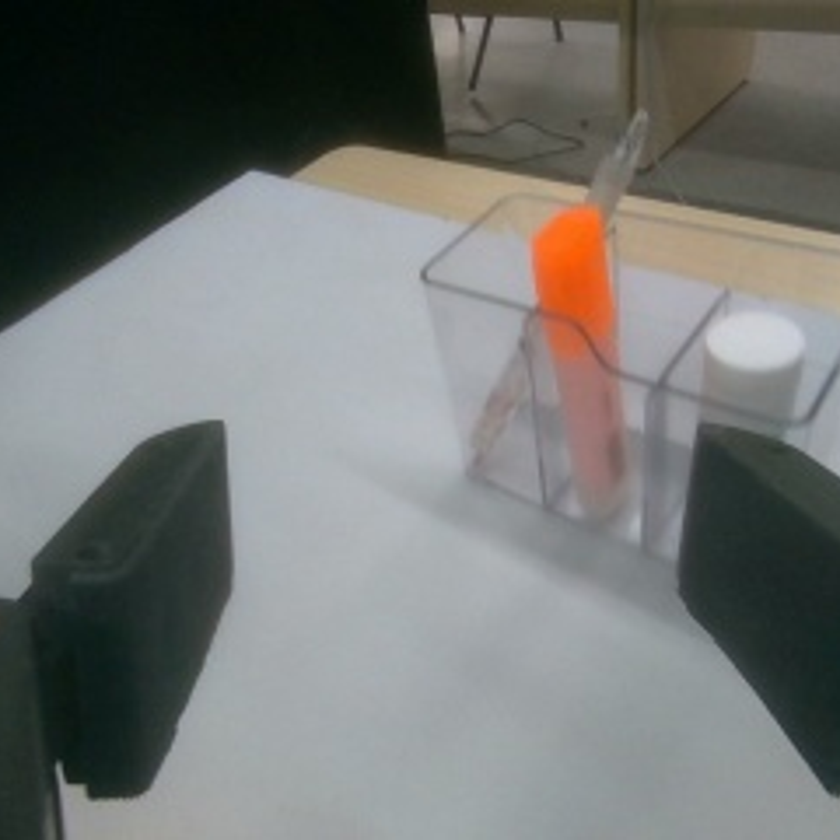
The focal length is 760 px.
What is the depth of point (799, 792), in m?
0.214
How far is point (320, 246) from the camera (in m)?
0.494
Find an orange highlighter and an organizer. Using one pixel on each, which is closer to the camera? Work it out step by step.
Orange highlighter: pixel (572, 267), depth ≈ 22.0 cm
Organizer: pixel (701, 274), depth ≈ 25.7 cm
Comparison: 22.0 < 25.7
Answer: orange highlighter
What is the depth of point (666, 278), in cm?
26.6
